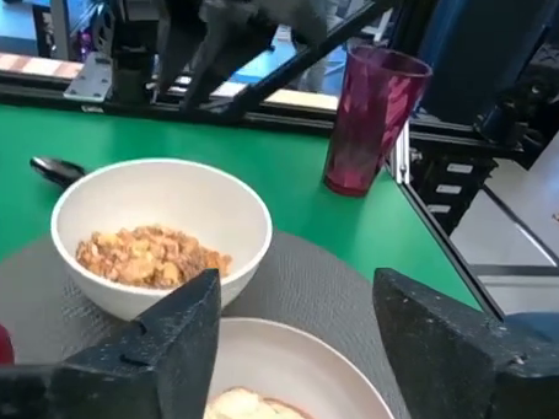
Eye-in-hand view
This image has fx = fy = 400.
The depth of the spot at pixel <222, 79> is 31 centimeters.
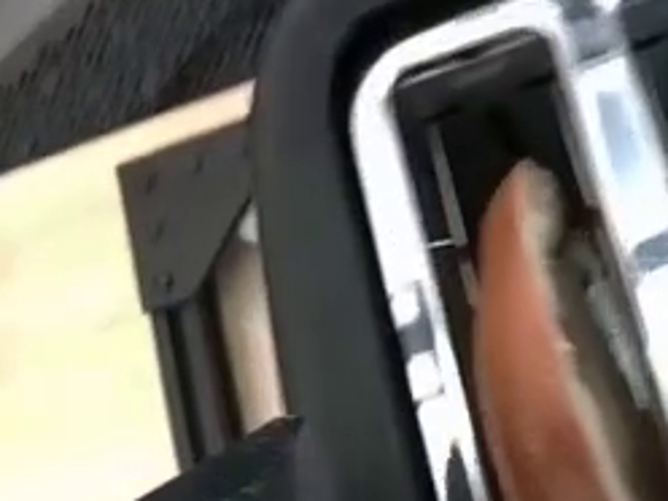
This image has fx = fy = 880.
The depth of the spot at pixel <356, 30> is 16 centimeters.
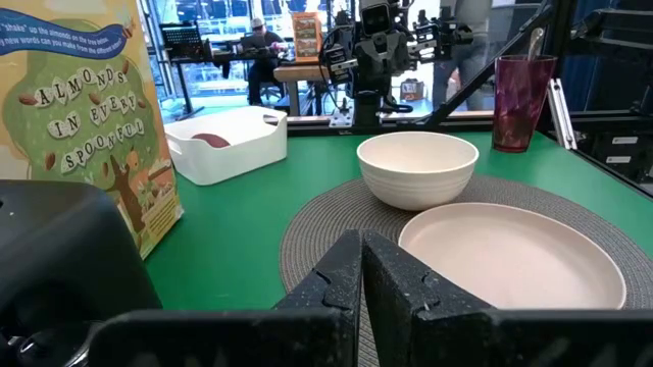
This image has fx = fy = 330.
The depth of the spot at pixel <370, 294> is 9 centimeters.
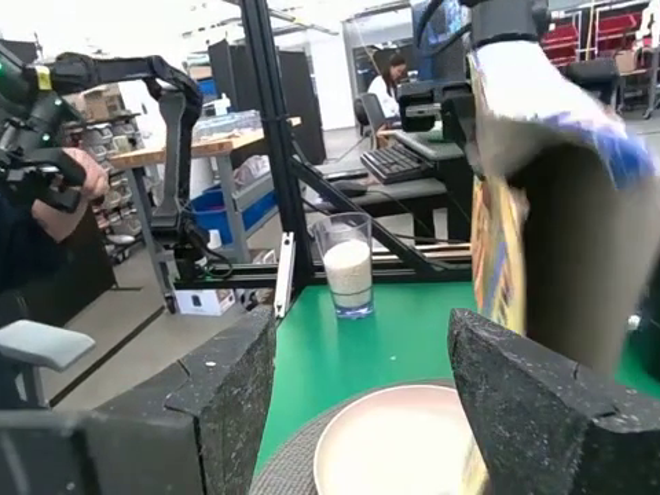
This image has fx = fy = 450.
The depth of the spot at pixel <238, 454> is 8 centimeters.
